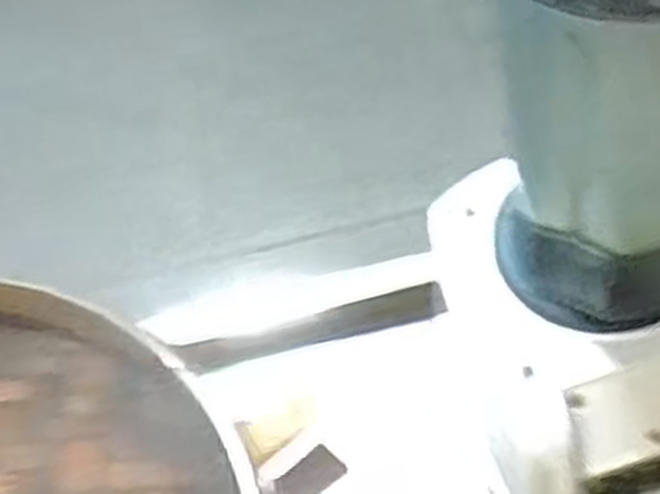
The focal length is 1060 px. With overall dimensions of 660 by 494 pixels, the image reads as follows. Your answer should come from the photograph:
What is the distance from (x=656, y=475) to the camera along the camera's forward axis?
0.68m

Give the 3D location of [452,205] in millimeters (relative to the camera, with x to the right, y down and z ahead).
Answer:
(93, -31, 788)

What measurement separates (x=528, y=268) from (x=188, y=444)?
23.9 cm

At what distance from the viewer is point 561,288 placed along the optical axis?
0.69 m

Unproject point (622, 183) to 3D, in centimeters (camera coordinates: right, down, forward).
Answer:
(17.1, -3.7, 60.1)

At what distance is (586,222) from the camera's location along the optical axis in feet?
2.10

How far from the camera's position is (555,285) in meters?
0.70

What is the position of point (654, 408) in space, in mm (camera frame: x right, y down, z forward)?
(214, 109, 676)

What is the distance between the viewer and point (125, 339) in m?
0.75

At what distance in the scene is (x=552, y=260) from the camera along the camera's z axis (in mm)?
690

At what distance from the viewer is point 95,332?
765 mm

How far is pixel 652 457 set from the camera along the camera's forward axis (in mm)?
676

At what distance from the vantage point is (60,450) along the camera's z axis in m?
0.70
